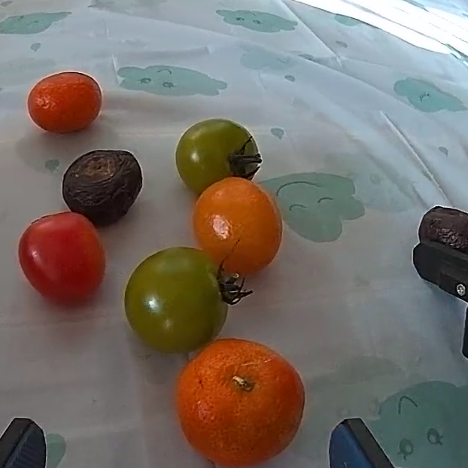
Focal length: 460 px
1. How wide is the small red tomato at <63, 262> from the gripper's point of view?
0.030 metres
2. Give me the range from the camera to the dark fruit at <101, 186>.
0.182 metres
